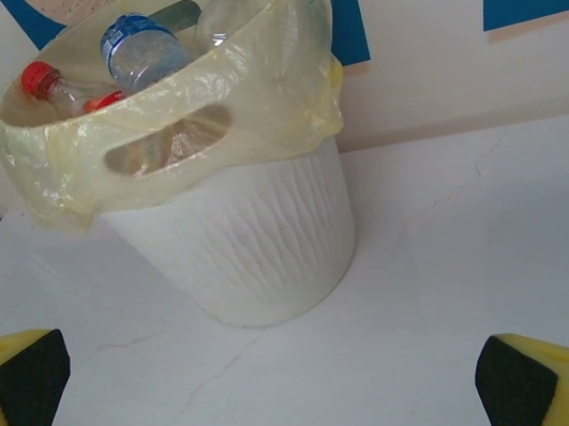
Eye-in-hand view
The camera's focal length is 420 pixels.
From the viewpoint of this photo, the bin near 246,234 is 0.341 meters away.
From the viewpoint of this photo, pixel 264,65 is 0.252 meters away.
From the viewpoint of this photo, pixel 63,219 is 0.302 meters away.
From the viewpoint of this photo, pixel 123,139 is 0.248 meters away.
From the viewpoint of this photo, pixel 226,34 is 0.400 meters away.
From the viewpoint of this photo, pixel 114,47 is 0.345 meters away.
